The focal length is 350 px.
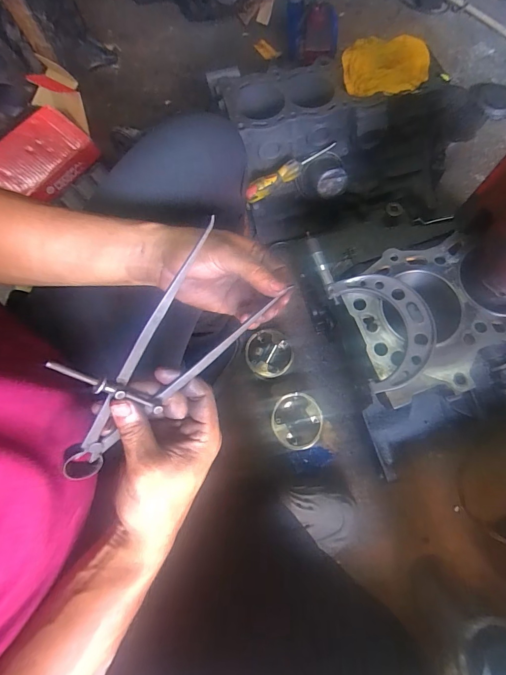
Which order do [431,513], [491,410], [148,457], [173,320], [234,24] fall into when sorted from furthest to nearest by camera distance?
[234,24], [431,513], [491,410], [173,320], [148,457]

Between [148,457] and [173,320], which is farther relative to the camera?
[173,320]

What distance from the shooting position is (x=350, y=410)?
0.680 m

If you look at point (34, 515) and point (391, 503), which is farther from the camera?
point (391, 503)

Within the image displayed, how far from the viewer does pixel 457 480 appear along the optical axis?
62.8 cm

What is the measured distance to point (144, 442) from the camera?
0.293 m

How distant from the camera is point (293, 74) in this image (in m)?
0.565

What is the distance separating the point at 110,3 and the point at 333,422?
142.1cm

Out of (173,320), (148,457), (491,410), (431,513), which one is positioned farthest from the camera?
(431,513)

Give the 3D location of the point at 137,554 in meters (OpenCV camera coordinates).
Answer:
(-0.083, 0.158, 0.309)

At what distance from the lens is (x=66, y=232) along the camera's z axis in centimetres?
32.3

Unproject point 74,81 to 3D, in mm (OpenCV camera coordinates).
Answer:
(-374, -557, 716)

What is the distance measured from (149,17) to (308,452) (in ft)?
4.355

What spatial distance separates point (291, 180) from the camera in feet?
2.085

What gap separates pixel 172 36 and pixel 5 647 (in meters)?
1.305

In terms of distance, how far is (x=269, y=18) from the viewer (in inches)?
36.37

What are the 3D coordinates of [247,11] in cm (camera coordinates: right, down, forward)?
(-1.2, -100.7, 92.9)

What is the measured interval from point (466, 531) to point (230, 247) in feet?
2.122

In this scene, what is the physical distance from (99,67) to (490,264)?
124.8 centimetres

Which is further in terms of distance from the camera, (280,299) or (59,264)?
(59,264)

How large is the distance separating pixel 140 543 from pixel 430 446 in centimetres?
53.9

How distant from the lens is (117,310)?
1.305 feet

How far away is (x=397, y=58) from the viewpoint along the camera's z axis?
1.762 feet
